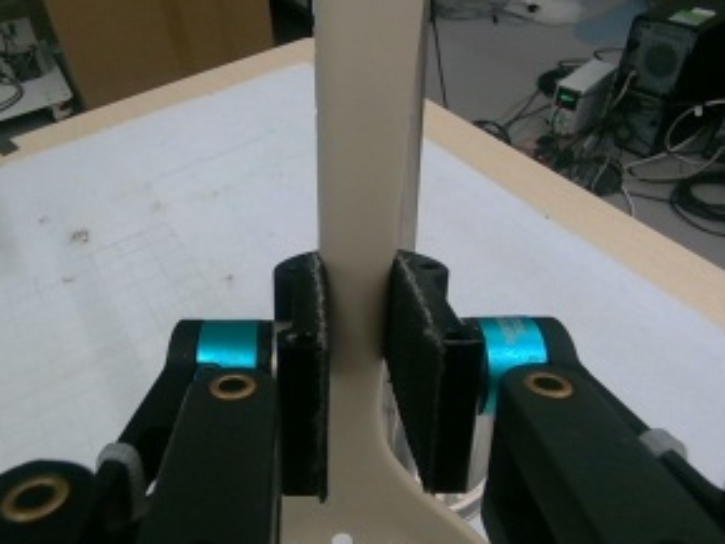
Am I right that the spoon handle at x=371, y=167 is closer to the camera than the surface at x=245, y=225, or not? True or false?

true

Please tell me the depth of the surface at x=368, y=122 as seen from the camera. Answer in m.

The surface at x=368, y=122 sits about 0.092 m away.

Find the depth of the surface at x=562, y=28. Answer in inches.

It's roughly 89.6 in from the lens.

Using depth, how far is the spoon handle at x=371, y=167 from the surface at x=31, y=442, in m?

approx 0.334 m

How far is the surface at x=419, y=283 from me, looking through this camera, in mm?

About 93 mm.

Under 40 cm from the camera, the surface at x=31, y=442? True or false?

true

